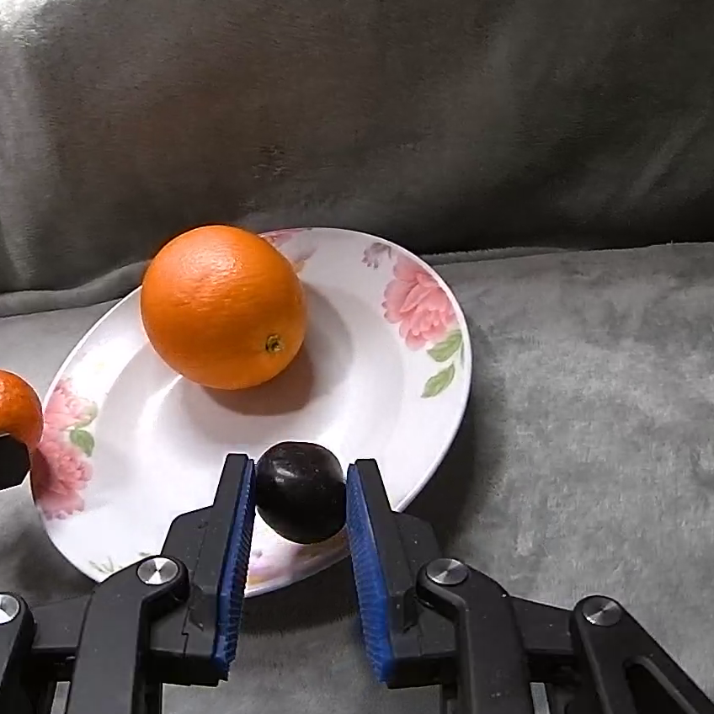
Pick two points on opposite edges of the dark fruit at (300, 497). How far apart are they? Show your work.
Actual span ≈ 2.5 cm
Edge pixels: (300, 442), (300, 543)
Apparent span = 543 − 442 = 101 px
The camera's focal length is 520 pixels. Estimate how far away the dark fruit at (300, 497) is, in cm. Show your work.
Distance from the camera = focal length × actual span ÷ apparent span = 520 × 2.5 ÷ 101 = 12.9 cm
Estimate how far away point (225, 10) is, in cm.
18.4
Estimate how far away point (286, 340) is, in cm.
18.8
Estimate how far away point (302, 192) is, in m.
0.25
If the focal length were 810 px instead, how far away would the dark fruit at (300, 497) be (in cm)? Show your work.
Distance from the camera = focal length × actual span ÷ apparent span = 810 × 2.5 ÷ 101 = 20.0 cm
